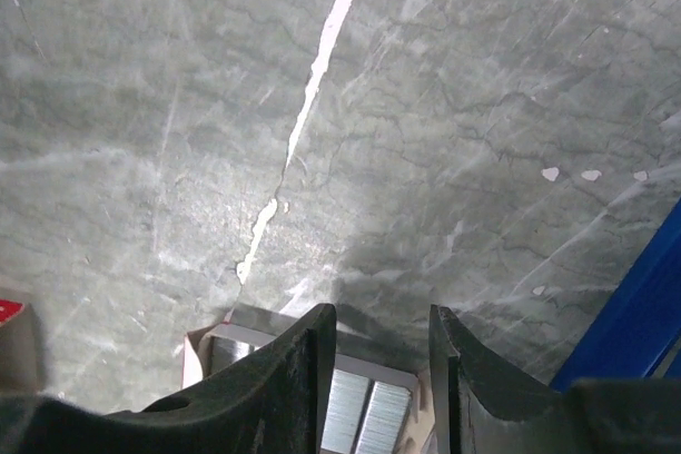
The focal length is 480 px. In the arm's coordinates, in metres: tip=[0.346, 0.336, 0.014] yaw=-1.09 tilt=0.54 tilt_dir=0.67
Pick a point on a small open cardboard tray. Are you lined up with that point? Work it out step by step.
Small open cardboard tray: at (197, 352)
Going straight down, the gripper lands at: (384, 308)
Gap right in the picture: about -0.059 m
Gap up in the picture: about -0.013 m
Picture right, in the arm's axes = (cos(yaw), sin(yaw)) = (cos(-1.09), sin(-1.09)) = (0.462, -0.887)
Picture up, in the arm's axes = (-sin(yaw), cos(yaw)) = (0.887, 0.462)
Move = gap right * picture right + gap up * picture up = -0.059 * (0.462, -0.887) + (-0.013) * (0.887, 0.462) = (-0.039, 0.046) m
New position = tip + move = (0.346, 0.336) + (-0.039, 0.046) = (0.307, 0.382) m
Length of the move = sqrt((-0.039)^2 + 0.046^2) = 0.060 m
Lined up (within 0.02 m)? 0.060 >= 0.02, so no
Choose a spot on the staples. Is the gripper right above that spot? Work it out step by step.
Staples: at (368, 418)
Going straight down, the gripper lands at: (384, 308)
Gap right in the picture: about -0.005 m
Gap up in the picture: about -0.039 m
Picture right, in the arm's axes = (cos(yaw), sin(yaw)) = (cos(-1.09), sin(-1.09)) = (0.462, -0.887)
Picture up, in the arm's axes = (-sin(yaw), cos(yaw)) = (0.887, 0.462)
Move = gap right * picture right + gap up * picture up = -0.005 * (0.462, -0.887) + (-0.039) * (0.887, 0.462) = (-0.037, -0.014) m
New position = tip + move = (0.346, 0.336) + (-0.037, -0.014) = (0.309, 0.322) m
Length of the move = sqrt((-0.037)^2 + (-0.014)^2) = 0.040 m
Lined up (within 0.02 m)? 0.040 >= 0.02, so no
